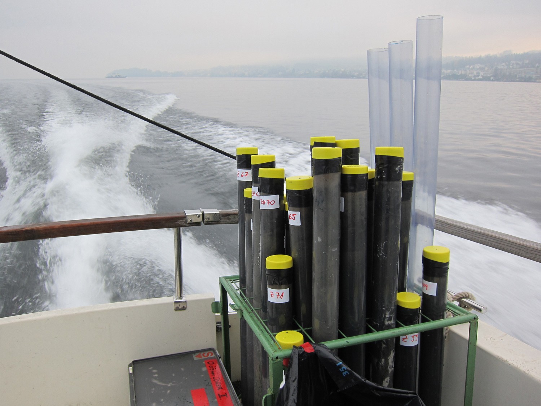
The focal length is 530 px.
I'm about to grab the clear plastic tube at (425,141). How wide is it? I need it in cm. 5.7 centimetres.
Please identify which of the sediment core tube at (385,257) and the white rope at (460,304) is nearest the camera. The sediment core tube.
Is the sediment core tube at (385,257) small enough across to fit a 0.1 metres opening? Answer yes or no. Yes.
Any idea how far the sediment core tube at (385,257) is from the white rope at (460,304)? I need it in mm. 431 millimetres.
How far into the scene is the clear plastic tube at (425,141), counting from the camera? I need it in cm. 138.2 centimetres.
